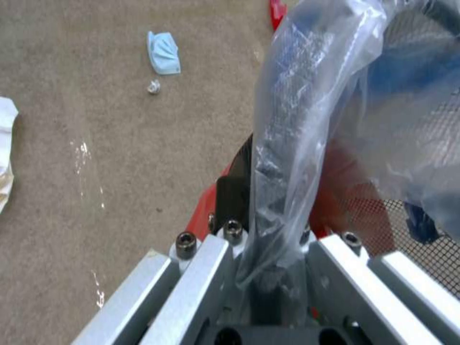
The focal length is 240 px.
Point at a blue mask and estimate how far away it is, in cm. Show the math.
Position in the image: (162, 48)
Opposite edges: (148, 54), (177, 50)
Size in pixels = √((177 − 148)² + (54 − 50)²) = 29 px
Real size ≈ 8.0 cm
Distance from the camera = focal length × real size ÷ size in pixels = 240 × 8.0 ÷ 29 = 66.2 cm
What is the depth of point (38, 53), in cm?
57.3
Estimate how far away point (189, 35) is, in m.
0.726
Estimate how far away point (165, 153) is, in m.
0.541
